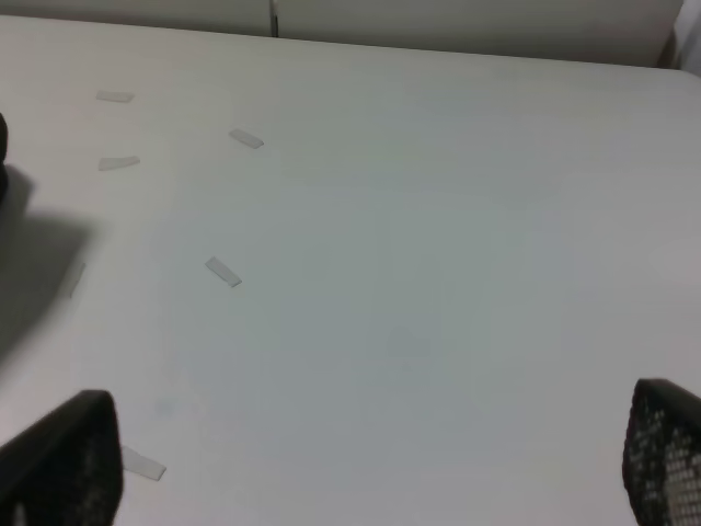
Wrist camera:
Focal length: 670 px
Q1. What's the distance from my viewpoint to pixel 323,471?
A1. 36.9 centimetres

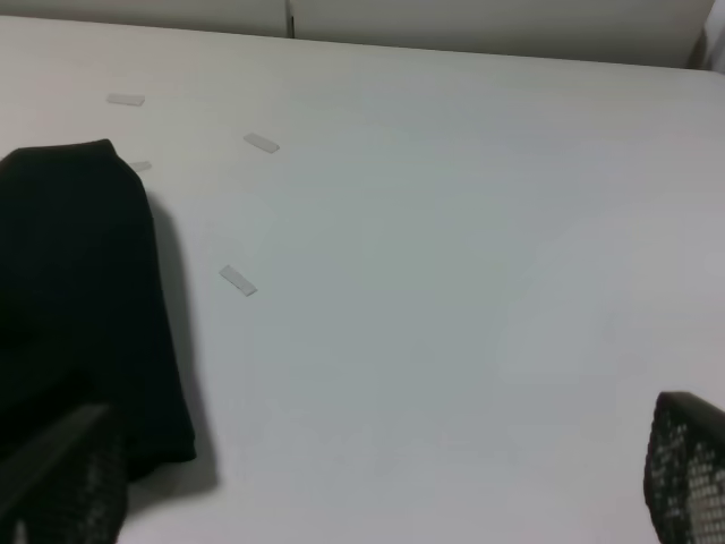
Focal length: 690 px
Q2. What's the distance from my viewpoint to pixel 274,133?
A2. 58.3 centimetres

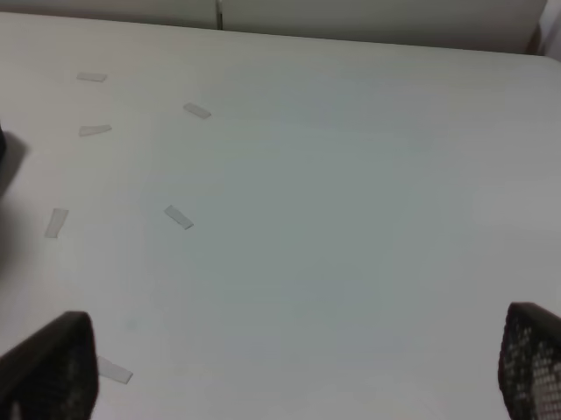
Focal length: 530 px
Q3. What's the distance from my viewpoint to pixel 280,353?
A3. 38.2 centimetres

